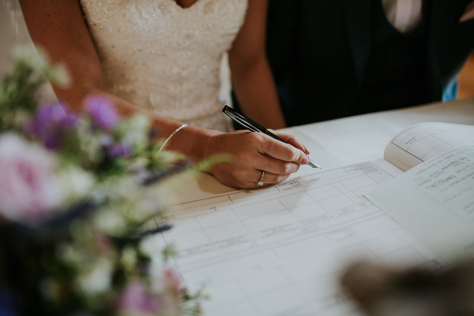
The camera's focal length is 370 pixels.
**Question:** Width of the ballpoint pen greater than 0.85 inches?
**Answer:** no

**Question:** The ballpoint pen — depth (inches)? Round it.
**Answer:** 17

